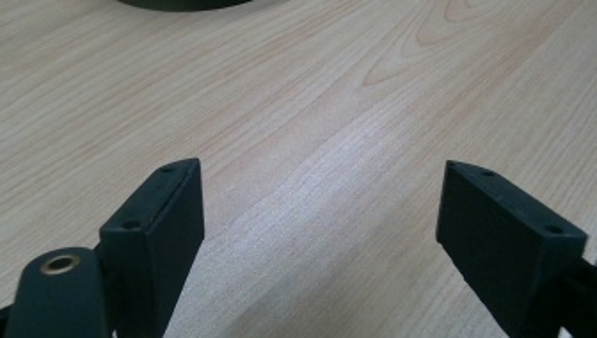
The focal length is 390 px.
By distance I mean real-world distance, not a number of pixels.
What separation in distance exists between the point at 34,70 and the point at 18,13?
0.06 meters

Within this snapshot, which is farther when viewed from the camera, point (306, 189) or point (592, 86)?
point (592, 86)

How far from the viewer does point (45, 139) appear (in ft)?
0.54

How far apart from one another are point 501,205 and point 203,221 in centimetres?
6.8

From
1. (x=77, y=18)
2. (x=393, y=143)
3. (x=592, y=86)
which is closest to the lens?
(x=393, y=143)

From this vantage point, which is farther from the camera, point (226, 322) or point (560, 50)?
point (560, 50)

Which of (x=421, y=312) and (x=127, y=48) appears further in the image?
(x=127, y=48)

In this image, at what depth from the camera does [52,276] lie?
6.1 cm

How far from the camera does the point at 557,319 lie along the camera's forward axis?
7.1 cm

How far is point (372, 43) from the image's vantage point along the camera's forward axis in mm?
208

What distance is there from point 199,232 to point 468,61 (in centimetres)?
16.8

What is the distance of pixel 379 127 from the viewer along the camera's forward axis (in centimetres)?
17.1

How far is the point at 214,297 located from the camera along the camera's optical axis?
12.5 cm

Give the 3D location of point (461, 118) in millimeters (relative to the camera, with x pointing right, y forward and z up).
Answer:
(73, 175, 23)

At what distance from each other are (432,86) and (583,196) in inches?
3.02

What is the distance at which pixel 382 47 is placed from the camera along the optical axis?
0.21 meters

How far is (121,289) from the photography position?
68 millimetres

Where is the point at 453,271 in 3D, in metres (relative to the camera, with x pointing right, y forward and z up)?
(0.052, 0.132, -0.034)

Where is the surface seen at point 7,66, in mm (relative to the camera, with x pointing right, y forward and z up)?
(-150, 192, 53)

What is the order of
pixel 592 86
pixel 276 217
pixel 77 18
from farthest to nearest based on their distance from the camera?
pixel 77 18 > pixel 592 86 > pixel 276 217

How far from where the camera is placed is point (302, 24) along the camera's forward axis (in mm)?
218

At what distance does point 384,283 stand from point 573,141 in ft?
0.36

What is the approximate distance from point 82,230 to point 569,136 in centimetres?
20.1
